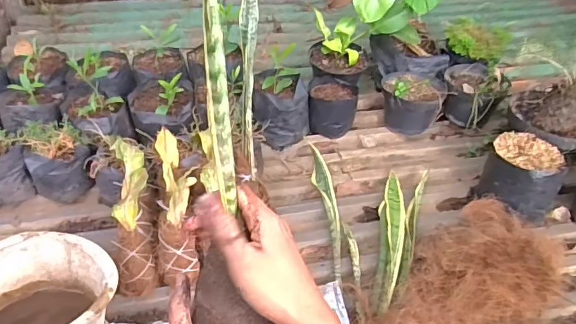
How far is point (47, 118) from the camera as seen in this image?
39.54 inches

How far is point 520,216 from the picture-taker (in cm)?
93.4

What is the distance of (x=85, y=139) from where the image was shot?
101.4cm

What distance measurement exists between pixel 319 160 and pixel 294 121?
0.11 m

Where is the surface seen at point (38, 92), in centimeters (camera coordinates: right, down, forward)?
(-59.8, -16.6, 110.7)

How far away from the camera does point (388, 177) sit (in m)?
1.10

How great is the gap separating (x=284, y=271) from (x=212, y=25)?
200mm

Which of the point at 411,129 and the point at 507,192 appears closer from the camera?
the point at 507,192

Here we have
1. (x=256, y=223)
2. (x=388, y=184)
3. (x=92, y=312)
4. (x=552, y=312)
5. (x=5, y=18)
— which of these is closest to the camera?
(x=256, y=223)

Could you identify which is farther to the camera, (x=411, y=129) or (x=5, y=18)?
(x=5, y=18)

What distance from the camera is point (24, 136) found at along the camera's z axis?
1.00m

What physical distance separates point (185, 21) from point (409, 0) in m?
0.88

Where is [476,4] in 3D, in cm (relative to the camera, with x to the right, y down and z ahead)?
(75.3, -62.8, 184.7)

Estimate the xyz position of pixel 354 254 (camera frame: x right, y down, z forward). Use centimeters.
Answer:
(13.4, 18.7, 93.3)

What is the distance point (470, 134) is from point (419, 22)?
656 millimetres

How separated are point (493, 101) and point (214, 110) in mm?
1058

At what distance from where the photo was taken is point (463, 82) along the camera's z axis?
1.27 meters

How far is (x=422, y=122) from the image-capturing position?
1166 millimetres

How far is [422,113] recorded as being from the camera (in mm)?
1156

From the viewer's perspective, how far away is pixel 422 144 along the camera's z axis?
122.4 cm

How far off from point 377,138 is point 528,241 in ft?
1.51

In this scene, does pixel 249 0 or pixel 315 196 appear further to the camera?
pixel 315 196

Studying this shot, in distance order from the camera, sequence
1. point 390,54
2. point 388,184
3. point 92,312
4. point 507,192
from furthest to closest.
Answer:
1. point 390,54
2. point 388,184
3. point 507,192
4. point 92,312
